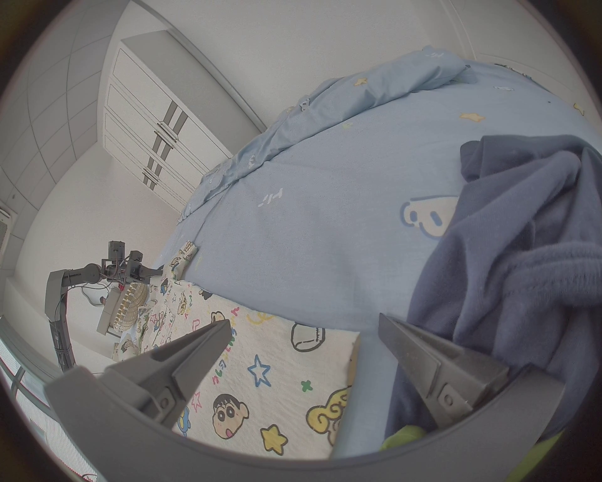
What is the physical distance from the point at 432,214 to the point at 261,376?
0.173 m

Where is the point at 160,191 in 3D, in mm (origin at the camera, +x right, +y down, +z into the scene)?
(-1838, -653, 1661)

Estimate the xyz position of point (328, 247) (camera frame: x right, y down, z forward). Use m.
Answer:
(0.024, 0.005, 0.136)

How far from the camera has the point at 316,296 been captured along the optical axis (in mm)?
116

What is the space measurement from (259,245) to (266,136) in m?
0.457

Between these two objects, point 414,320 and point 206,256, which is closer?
point 414,320

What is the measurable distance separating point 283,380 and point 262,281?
0.092 meters

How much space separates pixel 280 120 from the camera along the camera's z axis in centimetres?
46.2

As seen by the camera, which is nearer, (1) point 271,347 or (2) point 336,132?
(1) point 271,347

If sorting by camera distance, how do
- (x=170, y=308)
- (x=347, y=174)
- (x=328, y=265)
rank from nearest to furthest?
1. (x=328, y=265)
2. (x=347, y=174)
3. (x=170, y=308)

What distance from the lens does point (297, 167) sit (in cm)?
28.0

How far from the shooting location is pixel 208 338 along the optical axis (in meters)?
0.065

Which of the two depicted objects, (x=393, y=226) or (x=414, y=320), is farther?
(x=393, y=226)

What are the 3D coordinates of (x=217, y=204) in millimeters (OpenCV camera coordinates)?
(-275, -123, 499)

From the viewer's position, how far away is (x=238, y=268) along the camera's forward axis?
0.652ft

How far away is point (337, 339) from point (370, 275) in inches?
1.80

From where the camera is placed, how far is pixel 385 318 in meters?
0.075

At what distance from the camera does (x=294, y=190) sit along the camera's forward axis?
231mm

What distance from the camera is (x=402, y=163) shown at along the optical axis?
5.54 inches

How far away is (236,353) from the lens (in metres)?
0.123

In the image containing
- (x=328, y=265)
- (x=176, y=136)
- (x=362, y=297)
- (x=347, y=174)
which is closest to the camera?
(x=362, y=297)

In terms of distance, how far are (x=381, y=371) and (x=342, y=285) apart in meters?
0.060

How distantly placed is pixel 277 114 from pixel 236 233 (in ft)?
4.801
